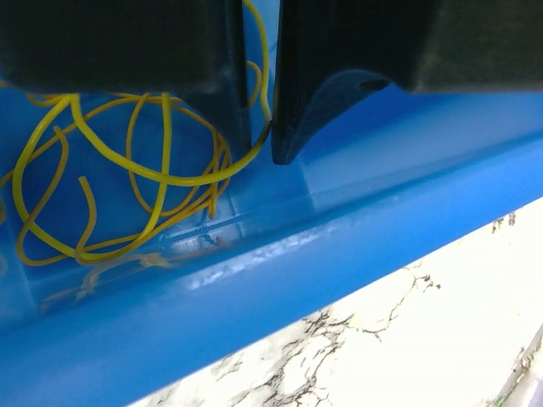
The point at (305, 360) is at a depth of 17 centimetres.
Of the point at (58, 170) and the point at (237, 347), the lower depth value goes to the point at (237, 347).
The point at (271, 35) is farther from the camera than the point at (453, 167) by 11 centimetres.
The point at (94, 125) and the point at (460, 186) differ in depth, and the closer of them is the point at (460, 186).
